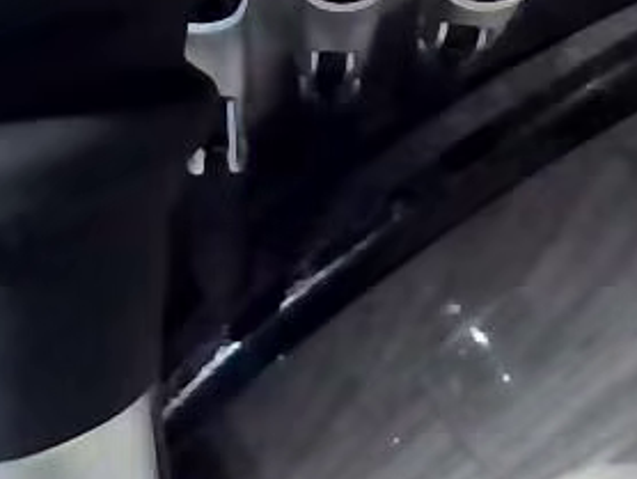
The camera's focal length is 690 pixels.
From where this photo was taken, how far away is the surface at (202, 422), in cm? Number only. 15.0
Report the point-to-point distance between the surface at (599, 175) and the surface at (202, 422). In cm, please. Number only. 10.4
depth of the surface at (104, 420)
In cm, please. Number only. 5.9
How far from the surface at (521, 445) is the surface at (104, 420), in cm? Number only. 26.6
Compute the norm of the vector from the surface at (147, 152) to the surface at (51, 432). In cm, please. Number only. 2.6
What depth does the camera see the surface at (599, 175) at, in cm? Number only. 16.8
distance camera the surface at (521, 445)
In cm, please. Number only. 29.6
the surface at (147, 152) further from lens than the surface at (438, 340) nope
